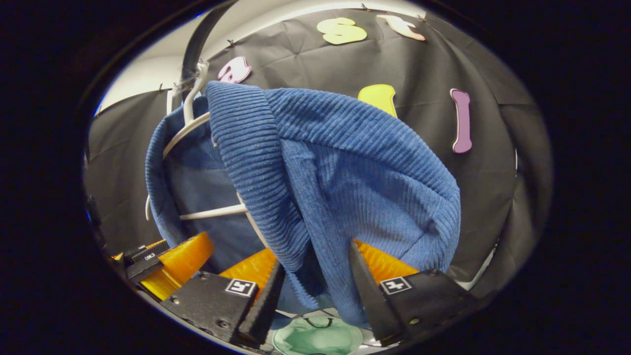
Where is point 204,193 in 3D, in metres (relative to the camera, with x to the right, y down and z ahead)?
(-0.119, 0.014, 0.137)

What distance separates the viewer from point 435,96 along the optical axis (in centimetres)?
36.8

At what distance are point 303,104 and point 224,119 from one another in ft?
0.16

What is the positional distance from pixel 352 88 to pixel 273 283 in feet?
1.90

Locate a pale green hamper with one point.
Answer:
[318,337]

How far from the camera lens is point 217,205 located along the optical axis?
0.454ft

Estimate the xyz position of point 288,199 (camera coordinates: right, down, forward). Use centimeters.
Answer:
(-1.8, 1.3, 10.0)

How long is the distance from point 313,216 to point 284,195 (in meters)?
0.02

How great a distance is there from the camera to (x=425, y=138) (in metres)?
0.43

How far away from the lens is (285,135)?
9.2 centimetres

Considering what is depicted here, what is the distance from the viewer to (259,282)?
7.1cm

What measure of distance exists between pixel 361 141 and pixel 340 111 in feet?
0.08

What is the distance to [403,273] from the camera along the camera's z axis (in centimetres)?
7.2

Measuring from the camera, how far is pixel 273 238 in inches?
3.61

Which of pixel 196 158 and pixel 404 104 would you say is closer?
pixel 196 158

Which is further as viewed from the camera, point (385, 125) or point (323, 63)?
point (323, 63)

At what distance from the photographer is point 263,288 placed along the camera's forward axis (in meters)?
0.07

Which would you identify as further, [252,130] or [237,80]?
[237,80]
